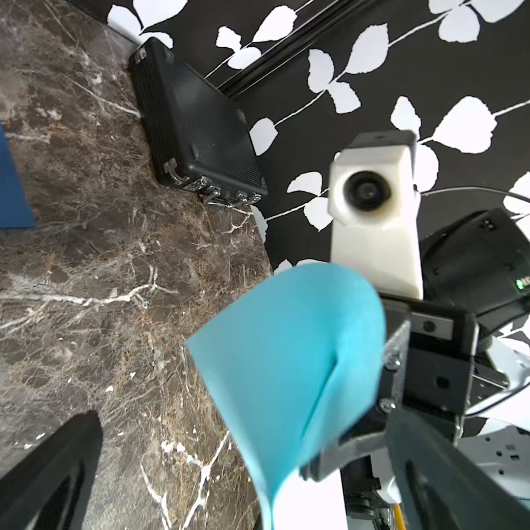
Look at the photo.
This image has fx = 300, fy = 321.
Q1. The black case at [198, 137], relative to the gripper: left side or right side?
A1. left

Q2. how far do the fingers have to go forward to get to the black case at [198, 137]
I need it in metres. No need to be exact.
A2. 0.43 metres

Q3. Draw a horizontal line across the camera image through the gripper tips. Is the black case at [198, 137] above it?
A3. yes

